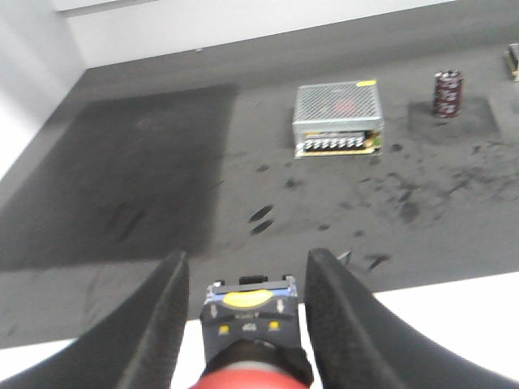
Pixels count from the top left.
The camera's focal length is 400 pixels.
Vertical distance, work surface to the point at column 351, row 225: 0 cm
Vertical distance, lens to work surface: 26 cm
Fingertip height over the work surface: 17 cm
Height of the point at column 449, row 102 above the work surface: 2 cm
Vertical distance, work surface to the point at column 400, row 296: 2 cm
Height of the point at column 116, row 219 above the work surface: 0 cm
